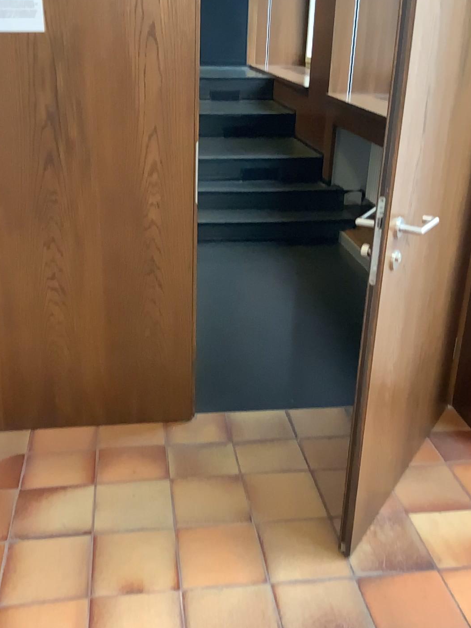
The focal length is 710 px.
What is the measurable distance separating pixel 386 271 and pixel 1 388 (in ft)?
5.11

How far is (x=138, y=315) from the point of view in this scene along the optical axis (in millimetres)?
2633

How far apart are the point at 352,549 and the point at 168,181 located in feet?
4.37

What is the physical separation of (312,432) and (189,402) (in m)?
0.50

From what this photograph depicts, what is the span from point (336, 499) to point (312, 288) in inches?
71.6

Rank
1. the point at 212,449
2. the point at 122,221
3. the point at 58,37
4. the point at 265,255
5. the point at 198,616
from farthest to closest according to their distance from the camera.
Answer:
the point at 265,255, the point at 212,449, the point at 122,221, the point at 58,37, the point at 198,616

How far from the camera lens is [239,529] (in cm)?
222

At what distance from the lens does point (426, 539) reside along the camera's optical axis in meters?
2.22

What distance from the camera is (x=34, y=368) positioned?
2.64 metres

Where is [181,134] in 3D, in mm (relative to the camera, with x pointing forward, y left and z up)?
(2388, 180, 606)

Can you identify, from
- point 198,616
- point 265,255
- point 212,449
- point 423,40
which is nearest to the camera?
point 423,40

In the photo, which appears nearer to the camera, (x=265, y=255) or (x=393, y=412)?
(x=393, y=412)

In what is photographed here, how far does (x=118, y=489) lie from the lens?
2.39 metres

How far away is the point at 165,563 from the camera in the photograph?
208 centimetres

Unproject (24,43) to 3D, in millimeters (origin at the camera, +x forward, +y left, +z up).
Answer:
(2195, 659, 844)

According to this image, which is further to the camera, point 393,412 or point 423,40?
point 393,412

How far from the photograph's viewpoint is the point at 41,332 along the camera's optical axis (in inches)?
102

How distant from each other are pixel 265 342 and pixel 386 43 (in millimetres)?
2020

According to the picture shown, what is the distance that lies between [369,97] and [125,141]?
1001mm

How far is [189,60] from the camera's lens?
2300 millimetres

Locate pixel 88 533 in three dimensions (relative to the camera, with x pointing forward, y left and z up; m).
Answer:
(2.19, 0.45, -0.67)

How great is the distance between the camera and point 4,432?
269 cm

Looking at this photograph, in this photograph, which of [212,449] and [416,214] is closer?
[416,214]
